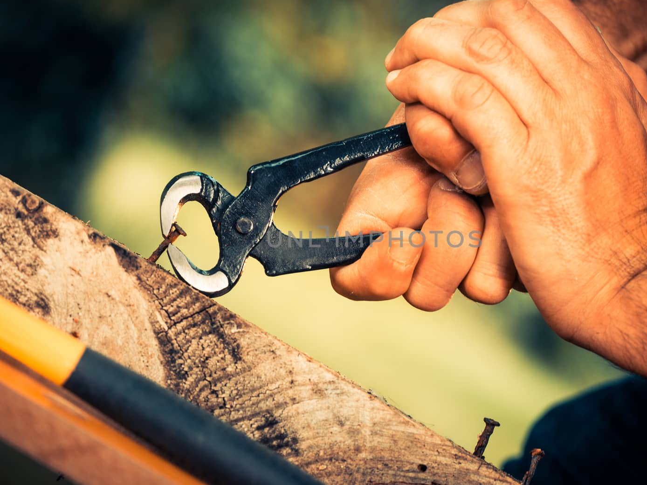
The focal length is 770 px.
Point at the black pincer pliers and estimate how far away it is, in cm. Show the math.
Location: (259, 213)
Edges: (169, 258), (411, 144)
Apparent size = √((411 - 169)² + (258 - 144)²) = 268 px
Actual size ≈ 10.5 cm
Depth = focal length · actual size / apparent size = 770 · 10.5 / 268 = 30.2 cm
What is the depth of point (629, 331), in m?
0.272
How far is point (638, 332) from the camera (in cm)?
27.1
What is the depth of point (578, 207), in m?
0.273
